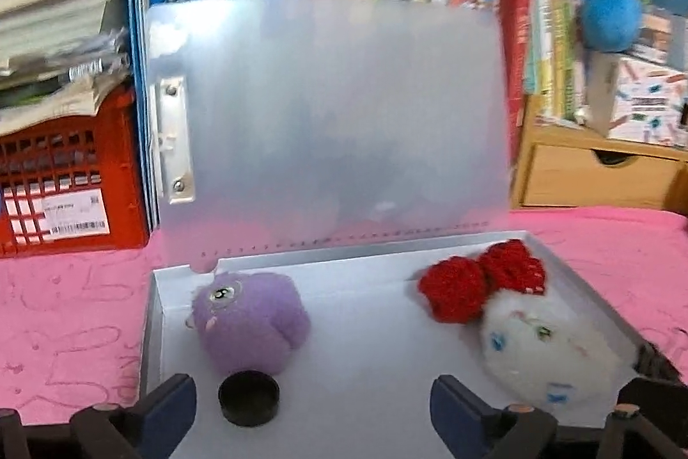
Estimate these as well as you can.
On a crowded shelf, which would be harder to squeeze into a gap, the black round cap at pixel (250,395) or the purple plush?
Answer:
the purple plush
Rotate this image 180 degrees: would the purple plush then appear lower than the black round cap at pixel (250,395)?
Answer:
yes
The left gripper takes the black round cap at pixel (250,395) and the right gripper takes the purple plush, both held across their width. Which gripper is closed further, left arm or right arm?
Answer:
left arm
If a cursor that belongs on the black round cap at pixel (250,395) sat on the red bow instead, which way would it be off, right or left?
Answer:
right
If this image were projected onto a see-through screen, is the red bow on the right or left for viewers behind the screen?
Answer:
left
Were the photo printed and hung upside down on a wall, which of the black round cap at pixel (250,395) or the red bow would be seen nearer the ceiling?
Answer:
the black round cap
